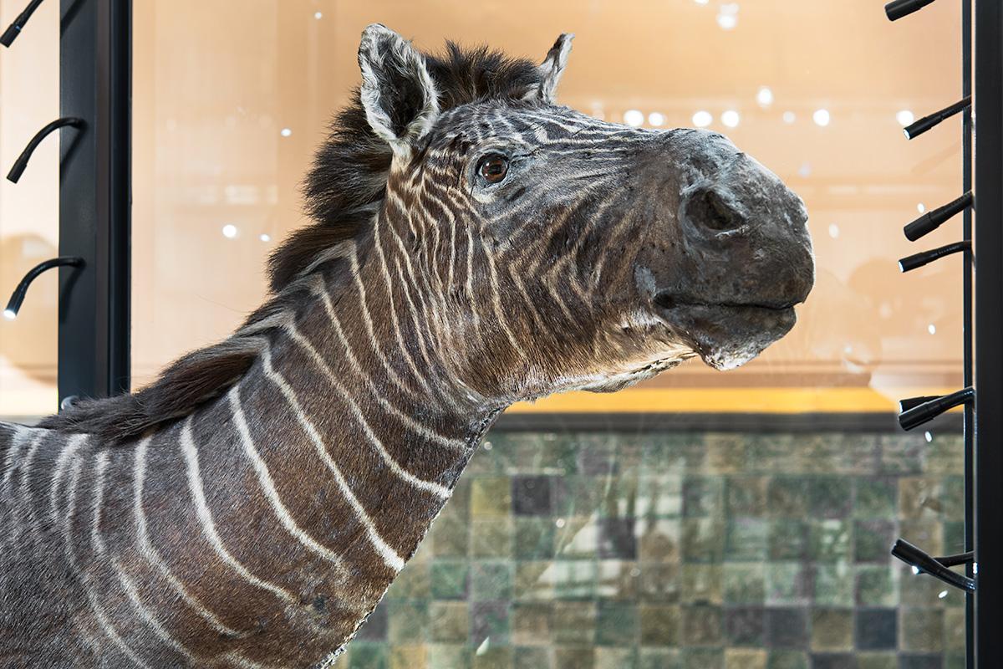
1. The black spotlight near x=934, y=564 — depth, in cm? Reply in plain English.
The black spotlight near x=934, y=564 appears at a camera distance of 128.4cm.
